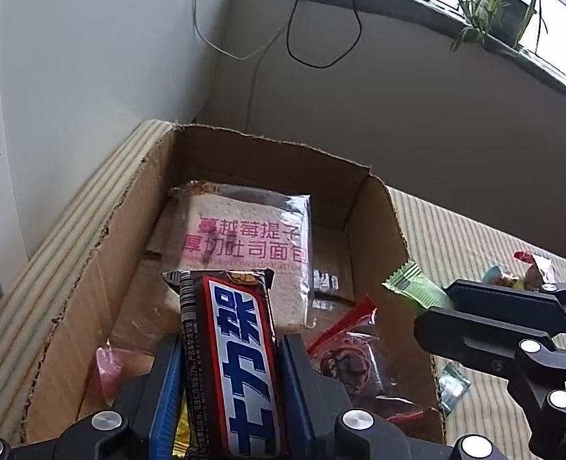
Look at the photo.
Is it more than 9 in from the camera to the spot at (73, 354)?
Nope.

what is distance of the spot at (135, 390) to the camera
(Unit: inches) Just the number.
3.5

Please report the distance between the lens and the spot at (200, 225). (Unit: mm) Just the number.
245

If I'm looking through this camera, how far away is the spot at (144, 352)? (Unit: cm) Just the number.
20.1

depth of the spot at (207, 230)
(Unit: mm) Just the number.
243

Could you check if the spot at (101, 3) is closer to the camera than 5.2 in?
Nope.

